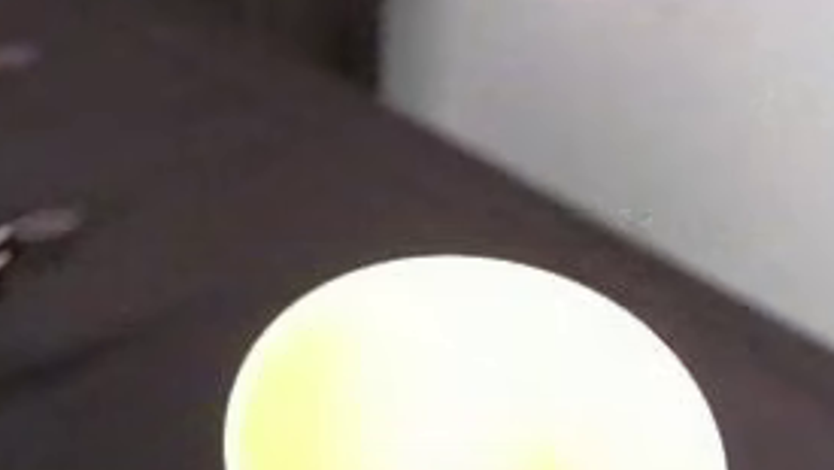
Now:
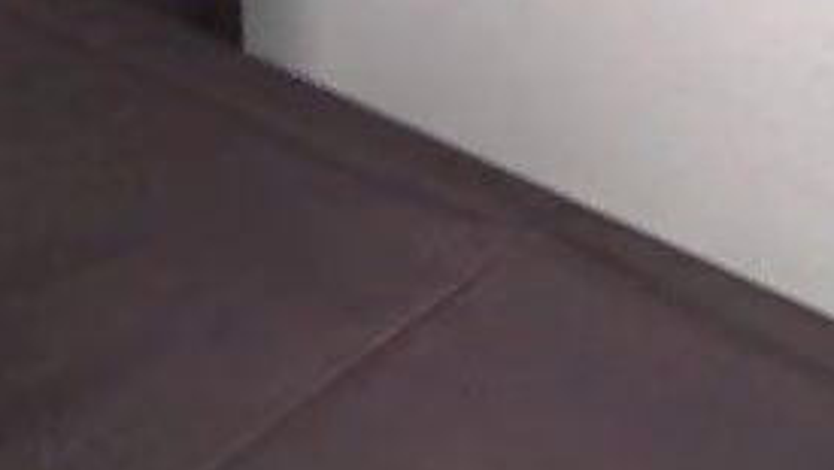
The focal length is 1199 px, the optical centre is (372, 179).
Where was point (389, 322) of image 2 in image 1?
hidden
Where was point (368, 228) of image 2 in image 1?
hidden
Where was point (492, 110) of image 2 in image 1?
[621, 177]
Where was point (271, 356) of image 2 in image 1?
hidden
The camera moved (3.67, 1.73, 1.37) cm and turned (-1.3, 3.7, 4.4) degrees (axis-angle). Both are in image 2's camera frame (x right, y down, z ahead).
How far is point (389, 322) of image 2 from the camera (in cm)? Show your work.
Match in image 1: hidden, so can't triangulate
Depth by eye ≈ 44.9 cm
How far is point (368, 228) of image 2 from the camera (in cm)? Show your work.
Match in image 1: hidden, so can't triangulate
Depth by eye ≈ 50.2 cm
